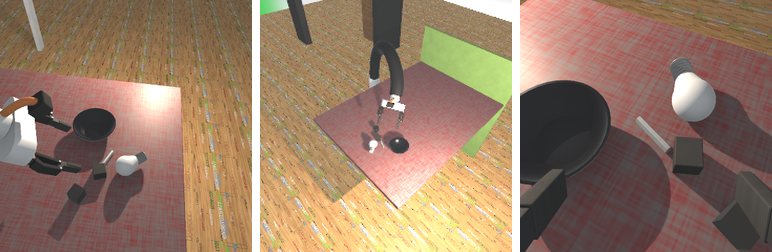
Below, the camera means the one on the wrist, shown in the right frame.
How far to the left or right of where the gripper is pointing is the driver bit? -> 0.2 centimeters right
How far to the left or right of where the gripper is pointing is the bulb? -> 4.0 centimeters right
How far to the left or right of where the gripper is pointing is the bowl? -> 11.6 centimeters left
How far to the left or right of where the gripper is pointing is the block seen at (x=688, y=155)? -> 3.5 centimeters right
